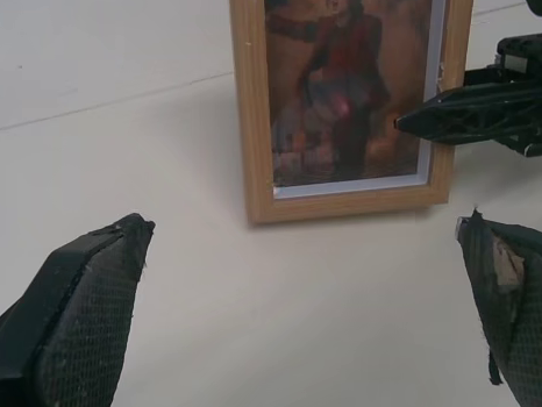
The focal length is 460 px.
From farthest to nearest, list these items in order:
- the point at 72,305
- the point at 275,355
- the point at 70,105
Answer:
1. the point at 70,105
2. the point at 275,355
3. the point at 72,305

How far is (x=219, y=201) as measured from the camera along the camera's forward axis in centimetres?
24.3

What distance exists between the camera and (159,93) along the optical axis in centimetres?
30.2

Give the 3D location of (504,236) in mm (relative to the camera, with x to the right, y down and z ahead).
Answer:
(43, 6, 84)

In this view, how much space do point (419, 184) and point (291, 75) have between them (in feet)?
0.289

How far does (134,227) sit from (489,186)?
222 mm

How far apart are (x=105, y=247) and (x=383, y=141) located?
0.585ft

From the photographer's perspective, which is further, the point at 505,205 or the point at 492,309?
the point at 505,205

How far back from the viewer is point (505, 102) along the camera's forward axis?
209 mm

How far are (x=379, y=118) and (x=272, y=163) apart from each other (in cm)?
5.7

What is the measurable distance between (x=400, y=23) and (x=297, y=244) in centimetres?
11.6

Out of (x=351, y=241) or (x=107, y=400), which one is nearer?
(x=107, y=400)

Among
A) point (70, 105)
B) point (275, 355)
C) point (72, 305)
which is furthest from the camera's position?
point (70, 105)

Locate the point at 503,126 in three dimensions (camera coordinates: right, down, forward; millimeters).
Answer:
(109, -36, 214)

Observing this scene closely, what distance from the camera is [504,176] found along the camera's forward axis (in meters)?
0.262

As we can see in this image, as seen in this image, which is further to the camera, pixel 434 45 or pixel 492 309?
pixel 434 45

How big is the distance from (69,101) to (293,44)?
0.168m

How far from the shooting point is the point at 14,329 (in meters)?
0.061

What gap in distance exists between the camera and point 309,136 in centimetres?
22.7

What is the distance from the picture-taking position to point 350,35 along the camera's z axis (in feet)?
0.686

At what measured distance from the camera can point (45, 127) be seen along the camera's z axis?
0.922ft

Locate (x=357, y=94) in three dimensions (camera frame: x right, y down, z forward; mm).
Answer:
(42, -53, 221)

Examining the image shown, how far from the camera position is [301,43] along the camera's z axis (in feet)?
0.680
